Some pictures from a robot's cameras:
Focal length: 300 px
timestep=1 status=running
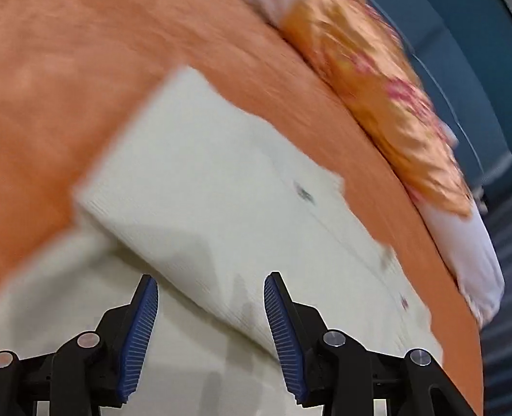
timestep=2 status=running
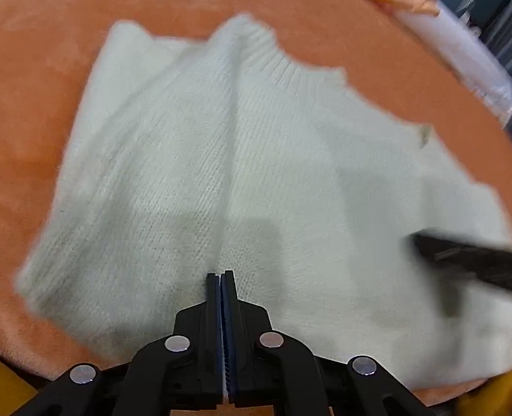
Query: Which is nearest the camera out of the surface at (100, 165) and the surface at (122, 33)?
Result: The surface at (100, 165)
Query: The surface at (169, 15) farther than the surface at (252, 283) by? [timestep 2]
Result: Roughly 0.107 m
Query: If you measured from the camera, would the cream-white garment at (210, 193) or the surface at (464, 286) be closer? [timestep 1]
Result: The cream-white garment at (210, 193)
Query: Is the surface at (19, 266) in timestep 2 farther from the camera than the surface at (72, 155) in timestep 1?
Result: No
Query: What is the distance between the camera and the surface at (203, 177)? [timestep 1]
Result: Roughly 0.191 m
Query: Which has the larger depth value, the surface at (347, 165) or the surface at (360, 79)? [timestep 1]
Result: The surface at (360, 79)
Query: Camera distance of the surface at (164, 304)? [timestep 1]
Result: Roughly 0.146 m
